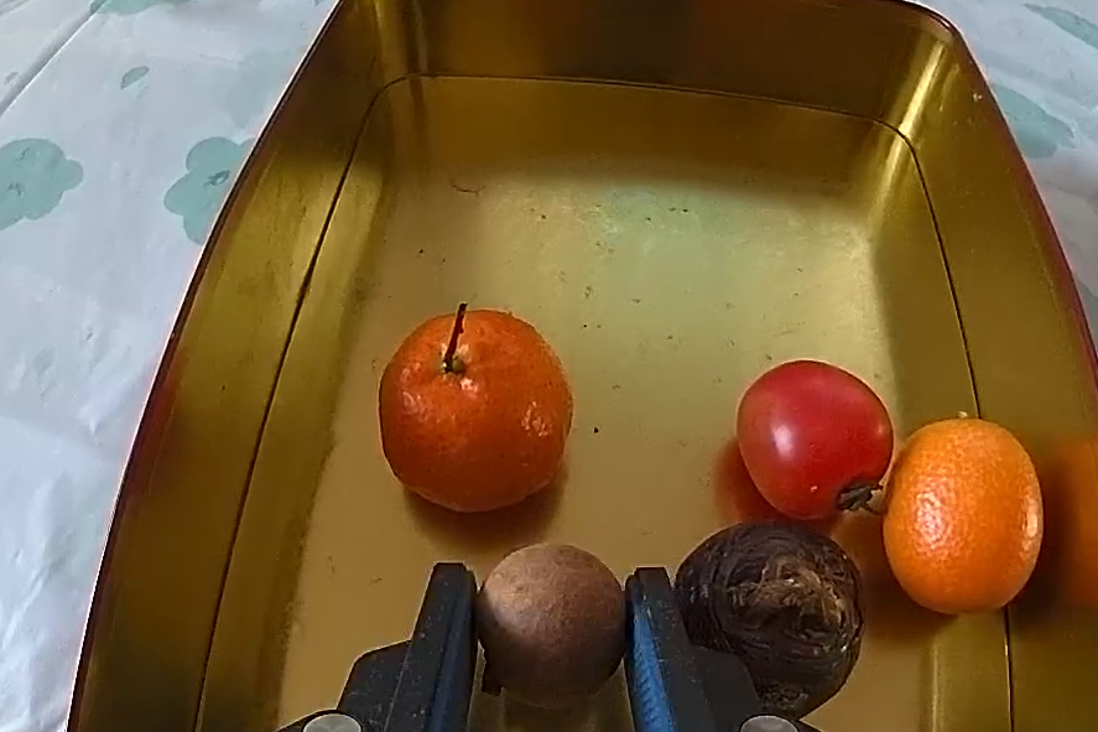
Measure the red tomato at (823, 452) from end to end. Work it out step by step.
Actual size: about 3.2 cm
Opposite edges: (772, 369), (853, 500)
Size in pixels = sqrt((853 - 772)^2 + (500 - 369)^2) = 154 px
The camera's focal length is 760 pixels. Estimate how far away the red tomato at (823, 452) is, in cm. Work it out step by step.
Distance from the camera = focal length * actual size / size in pixels = 760 * 3.2 / 154 = 15.8 cm
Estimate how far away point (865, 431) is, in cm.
14.4
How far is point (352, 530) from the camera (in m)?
0.159
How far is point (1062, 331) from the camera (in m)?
0.135
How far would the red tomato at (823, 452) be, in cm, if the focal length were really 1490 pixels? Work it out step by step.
Distance from the camera = focal length * actual size / size in pixels = 1490 * 3.2 / 154 = 31.0 cm
